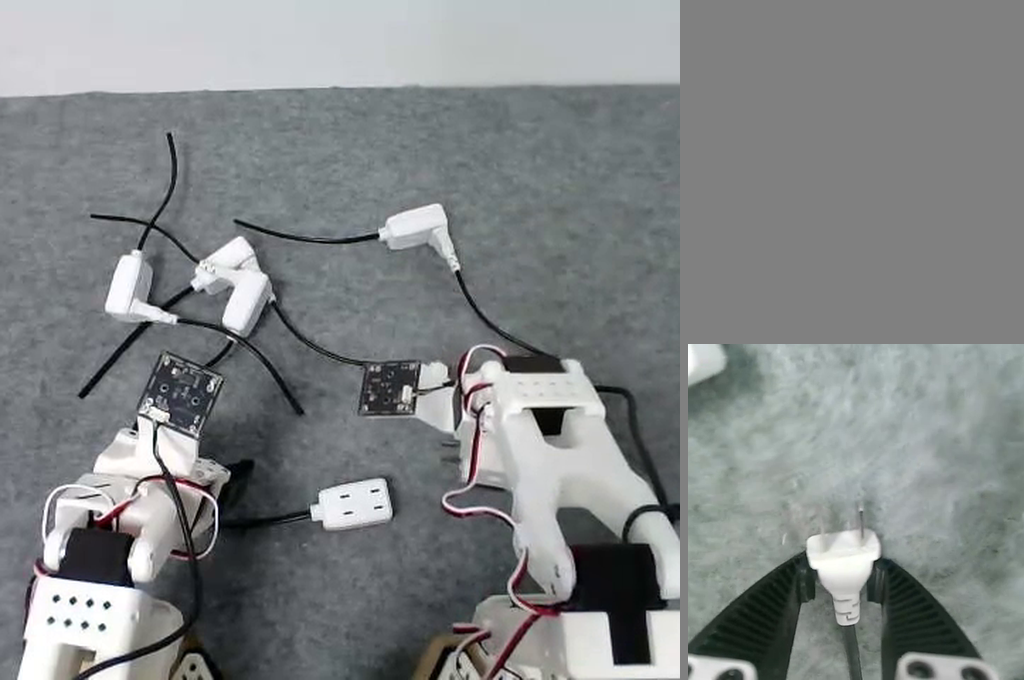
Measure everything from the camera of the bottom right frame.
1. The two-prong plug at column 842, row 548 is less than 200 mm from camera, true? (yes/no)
Yes
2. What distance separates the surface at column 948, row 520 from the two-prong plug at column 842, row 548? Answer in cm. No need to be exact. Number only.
4
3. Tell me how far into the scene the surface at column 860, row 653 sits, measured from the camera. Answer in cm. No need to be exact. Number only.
14
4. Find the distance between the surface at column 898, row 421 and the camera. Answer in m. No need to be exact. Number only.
0.09
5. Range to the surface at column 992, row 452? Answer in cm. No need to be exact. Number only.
10
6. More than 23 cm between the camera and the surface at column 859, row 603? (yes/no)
No
